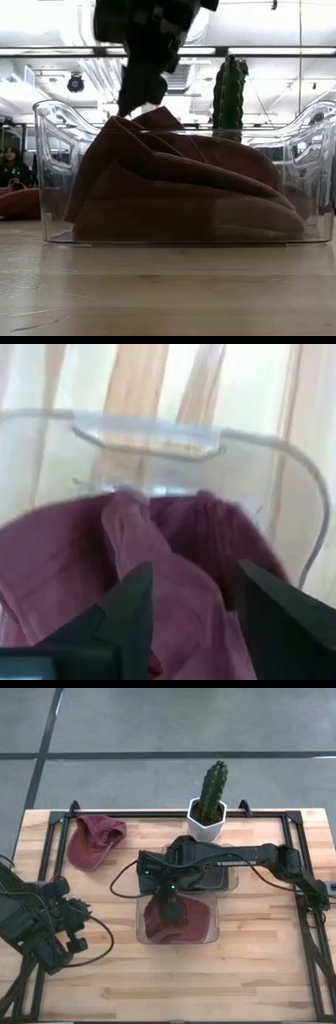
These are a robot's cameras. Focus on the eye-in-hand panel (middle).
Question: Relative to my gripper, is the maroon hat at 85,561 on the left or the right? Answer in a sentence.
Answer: The answer is left.

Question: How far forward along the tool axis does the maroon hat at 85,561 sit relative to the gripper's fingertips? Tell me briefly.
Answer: 0.072 m along the approach axis.

